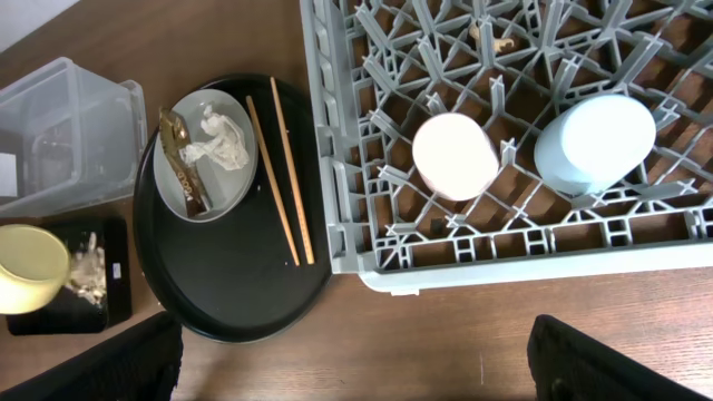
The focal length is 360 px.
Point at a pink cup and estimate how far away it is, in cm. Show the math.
Location: (457, 156)
Edge pixels: (420, 174), (489, 139)
Apparent span = √((489 − 420)² + (174 − 139)²) = 77 px
Actual span ≈ 6.1 cm
Distance from the camera = focal length × actual span ÷ apparent span = 360 × 6.1 ÷ 77 = 28.5 cm
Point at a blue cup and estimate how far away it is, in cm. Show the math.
Location: (594, 140)
Edge pixels: (567, 109), (621, 179)
Apparent span = √((621 − 567)² + (179 − 109)²) = 88 px
Actual span ≈ 6.3 cm
Distance from the camera = focal length × actual span ÷ apparent span = 360 × 6.3 ÷ 88 = 25.8 cm
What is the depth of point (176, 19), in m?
0.57
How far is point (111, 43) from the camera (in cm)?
63.3
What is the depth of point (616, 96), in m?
0.25
